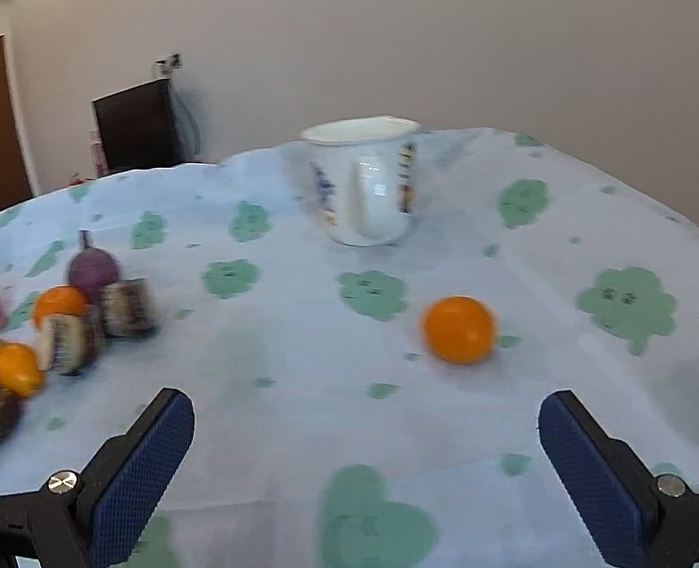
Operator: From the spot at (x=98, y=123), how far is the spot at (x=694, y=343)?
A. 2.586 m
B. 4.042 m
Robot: A
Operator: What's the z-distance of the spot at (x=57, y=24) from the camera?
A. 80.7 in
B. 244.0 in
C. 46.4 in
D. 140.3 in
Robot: A
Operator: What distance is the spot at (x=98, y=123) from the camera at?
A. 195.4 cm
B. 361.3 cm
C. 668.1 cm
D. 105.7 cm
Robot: A
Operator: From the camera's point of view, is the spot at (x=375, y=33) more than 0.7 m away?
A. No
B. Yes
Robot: B
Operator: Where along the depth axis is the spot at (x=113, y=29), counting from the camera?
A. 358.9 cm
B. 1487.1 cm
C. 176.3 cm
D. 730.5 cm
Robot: C
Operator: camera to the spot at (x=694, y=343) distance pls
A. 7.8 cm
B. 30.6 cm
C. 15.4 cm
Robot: C
